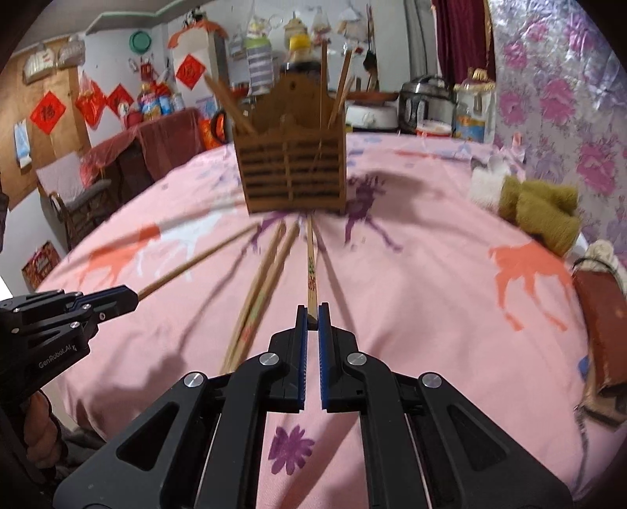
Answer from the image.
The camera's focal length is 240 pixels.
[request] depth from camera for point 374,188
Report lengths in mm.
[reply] 373 mm.
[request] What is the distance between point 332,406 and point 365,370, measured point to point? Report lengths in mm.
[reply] That's roughly 16 mm.
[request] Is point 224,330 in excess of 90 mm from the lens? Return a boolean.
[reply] True
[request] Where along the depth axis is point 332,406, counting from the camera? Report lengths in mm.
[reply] Roughly 62 mm from the viewpoint.
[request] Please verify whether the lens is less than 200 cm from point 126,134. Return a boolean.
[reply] True
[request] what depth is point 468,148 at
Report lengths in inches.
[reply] Somewhere near 21.3 in.
